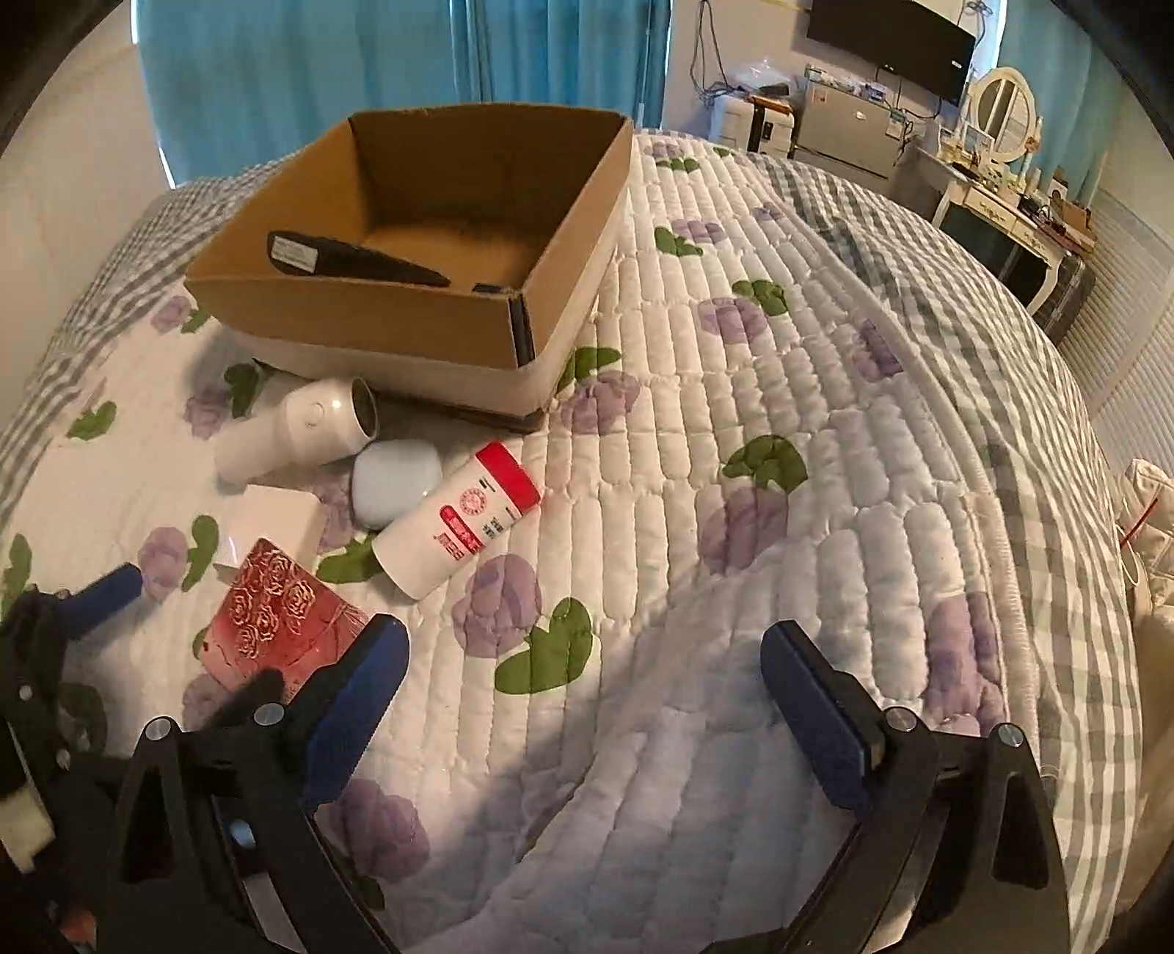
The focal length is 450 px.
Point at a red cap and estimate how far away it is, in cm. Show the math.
Position in the image: (495, 459)
Edge pixels: (486, 445), (534, 505)
Size in pixels = sqrt((534 - 486)^2 + (505 - 445)^2) = 77 px
Actual size ≈ 3.4 cm
Depth = focal length * actual size / size in pixels = 450 * 3.4 / 77 = 19.9 cm
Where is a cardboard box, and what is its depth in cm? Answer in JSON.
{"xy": [499, 197], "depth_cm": 28.5}
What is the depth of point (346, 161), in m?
0.238
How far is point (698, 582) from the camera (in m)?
0.172
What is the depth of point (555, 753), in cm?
15.4
